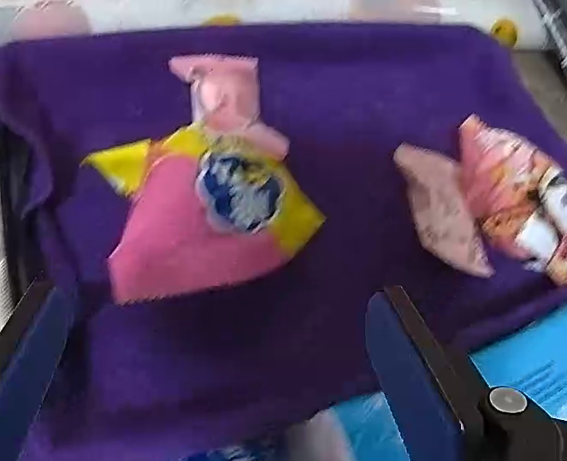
Prompt: distance the spot at pixel (424, 198) and the spot at pixel (251, 233)
Answer in millimeters.
Response: 122 millimetres

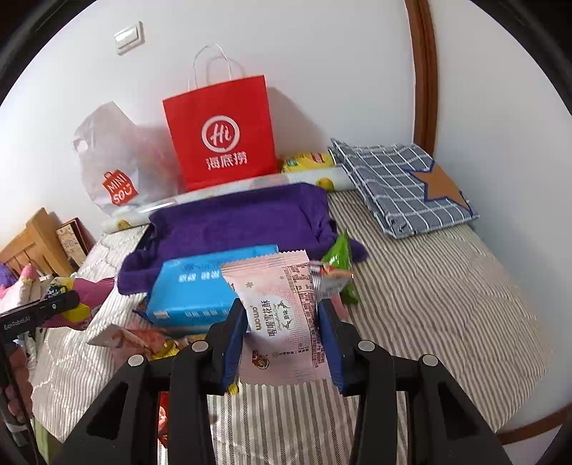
Prompt: distance the spot at pixel (122, 151) and the spot at pixel (150, 112)
Answer in millimeters.
Response: 170 millimetres

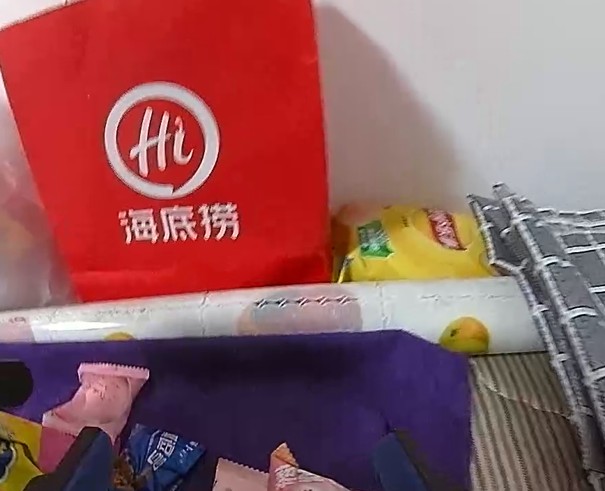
Prompt: distance the spot at pixel (126, 66) and the spot at pixel (31, 198)
Answer in millimeters.
Response: 187 millimetres

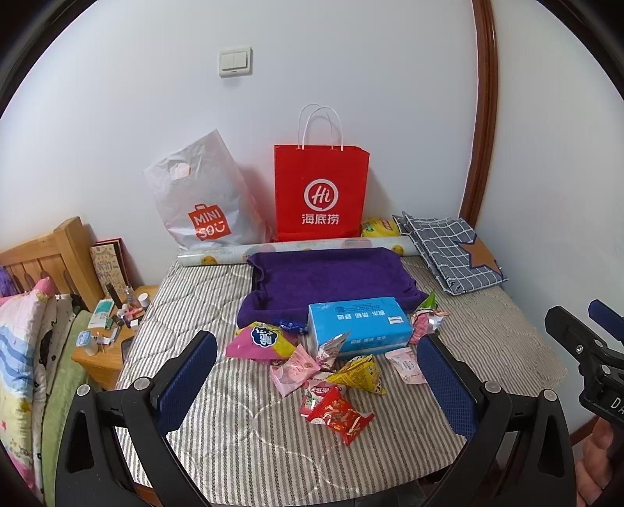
Prompt: distance the spot at pixel (341, 158) and the spot at pixel (475, 368)
Answer in millimeters.
Response: 534 millimetres

